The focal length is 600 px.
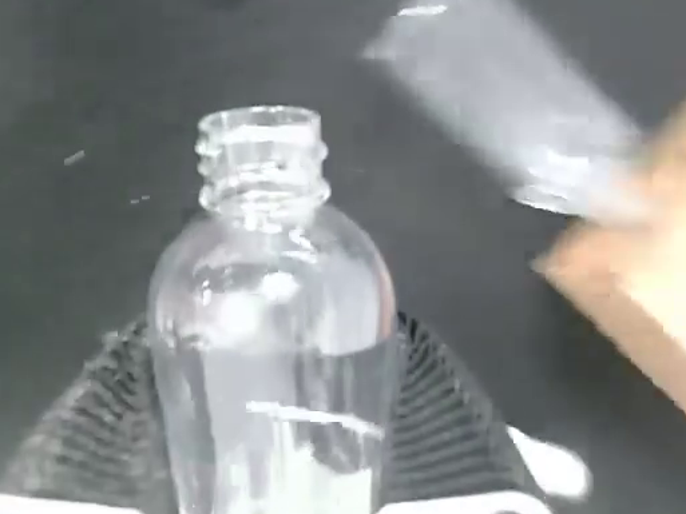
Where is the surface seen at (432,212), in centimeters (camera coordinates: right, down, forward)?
(3.4, -1.7, 23.0)

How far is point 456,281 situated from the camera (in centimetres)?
23.5

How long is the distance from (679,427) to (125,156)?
0.244 metres

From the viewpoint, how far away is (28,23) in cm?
19.8

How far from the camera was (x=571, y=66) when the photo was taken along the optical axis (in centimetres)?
23.4

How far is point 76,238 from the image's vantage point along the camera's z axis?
0.687 ft

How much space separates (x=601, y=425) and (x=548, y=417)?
23 mm

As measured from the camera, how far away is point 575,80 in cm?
23.3

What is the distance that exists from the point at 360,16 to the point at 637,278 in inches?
5.04

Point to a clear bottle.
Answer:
(264,318)

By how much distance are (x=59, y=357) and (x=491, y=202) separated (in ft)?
0.555

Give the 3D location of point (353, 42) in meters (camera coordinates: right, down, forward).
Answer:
(0.004, -0.077, 0.215)

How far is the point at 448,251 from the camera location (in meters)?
0.233

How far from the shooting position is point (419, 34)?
0.719ft

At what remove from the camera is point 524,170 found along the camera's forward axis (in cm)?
23.2
